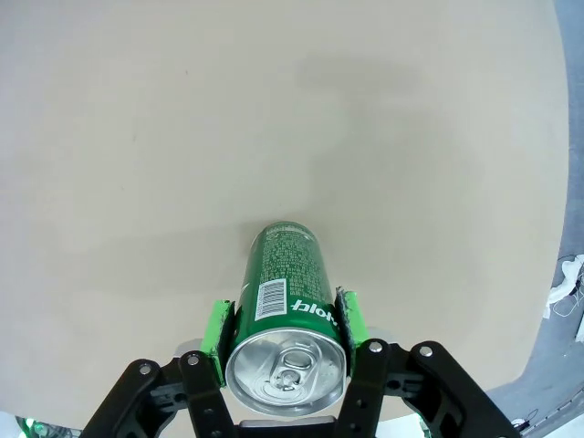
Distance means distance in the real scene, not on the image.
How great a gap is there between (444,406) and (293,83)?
0.670ft

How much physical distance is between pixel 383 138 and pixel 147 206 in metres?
0.18

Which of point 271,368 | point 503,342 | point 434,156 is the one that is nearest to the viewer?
point 271,368

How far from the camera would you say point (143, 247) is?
0.24 meters

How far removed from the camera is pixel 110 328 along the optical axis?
0.871ft

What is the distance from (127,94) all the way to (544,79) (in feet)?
1.15

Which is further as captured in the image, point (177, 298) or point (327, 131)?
point (177, 298)

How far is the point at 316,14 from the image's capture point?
0.637ft

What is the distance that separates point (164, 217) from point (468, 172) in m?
0.24

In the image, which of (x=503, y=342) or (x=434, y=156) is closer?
(x=434, y=156)

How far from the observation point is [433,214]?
0.24m

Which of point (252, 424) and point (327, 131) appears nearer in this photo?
point (252, 424)

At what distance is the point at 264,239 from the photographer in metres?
0.19

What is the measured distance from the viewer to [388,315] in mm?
273

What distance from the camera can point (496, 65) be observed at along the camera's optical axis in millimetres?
207

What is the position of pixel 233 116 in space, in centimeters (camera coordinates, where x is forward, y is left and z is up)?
(21.5, 4.0, 7.5)

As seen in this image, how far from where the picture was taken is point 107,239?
238 millimetres

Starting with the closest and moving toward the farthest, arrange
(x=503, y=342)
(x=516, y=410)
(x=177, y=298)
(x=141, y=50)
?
(x=141, y=50) < (x=177, y=298) < (x=503, y=342) < (x=516, y=410)

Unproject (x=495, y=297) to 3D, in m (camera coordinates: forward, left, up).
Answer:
(0.276, -0.202, -0.071)

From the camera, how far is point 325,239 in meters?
0.25

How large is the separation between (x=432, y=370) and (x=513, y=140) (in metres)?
0.23

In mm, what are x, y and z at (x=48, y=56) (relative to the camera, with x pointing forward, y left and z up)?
(186, 198, 138)
